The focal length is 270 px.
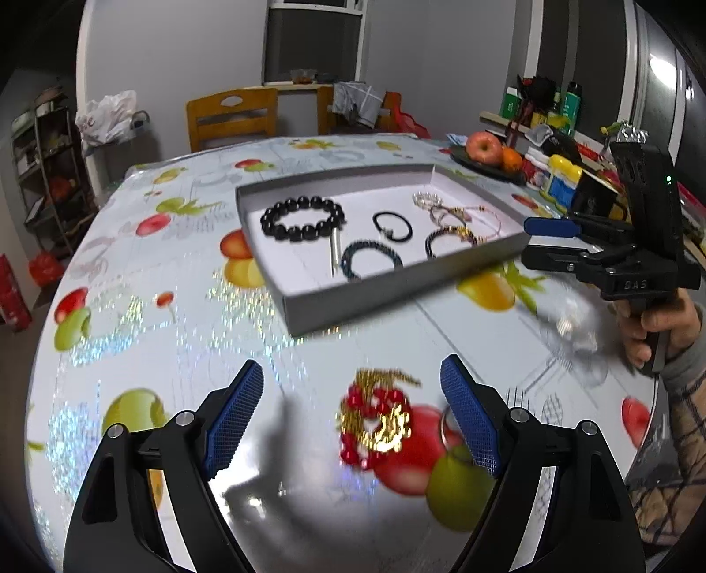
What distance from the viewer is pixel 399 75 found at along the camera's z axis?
1.170 metres

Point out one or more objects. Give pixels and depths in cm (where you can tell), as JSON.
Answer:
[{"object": "grey tray", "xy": [397, 287], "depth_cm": 18.8}, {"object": "thin silver ring", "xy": [446, 426]}, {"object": "black hair tie", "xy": [392, 225]}, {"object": "black bead bracelet", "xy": [302, 218]}, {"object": "apple", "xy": [484, 148], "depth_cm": 47.8}]

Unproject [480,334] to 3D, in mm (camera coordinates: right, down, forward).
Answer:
(94, 32, 185)

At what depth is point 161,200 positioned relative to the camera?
12.50 inches

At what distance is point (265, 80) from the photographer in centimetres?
100.5

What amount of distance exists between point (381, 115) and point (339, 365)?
1.350 meters

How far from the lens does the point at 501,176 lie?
1.675ft

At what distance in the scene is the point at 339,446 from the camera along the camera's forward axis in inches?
4.83

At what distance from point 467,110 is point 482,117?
4.46 inches

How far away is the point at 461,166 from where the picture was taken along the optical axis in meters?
0.534

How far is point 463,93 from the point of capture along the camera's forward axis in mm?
990

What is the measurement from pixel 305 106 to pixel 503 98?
0.945 metres

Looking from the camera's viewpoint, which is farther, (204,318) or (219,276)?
(219,276)

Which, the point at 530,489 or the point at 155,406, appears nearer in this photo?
the point at 530,489

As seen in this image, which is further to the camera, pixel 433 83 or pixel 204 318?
pixel 433 83

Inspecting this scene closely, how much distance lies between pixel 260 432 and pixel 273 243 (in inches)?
6.73

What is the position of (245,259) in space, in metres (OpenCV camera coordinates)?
(-0.096, -0.028, 0.227)

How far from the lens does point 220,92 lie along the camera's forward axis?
0.835 metres
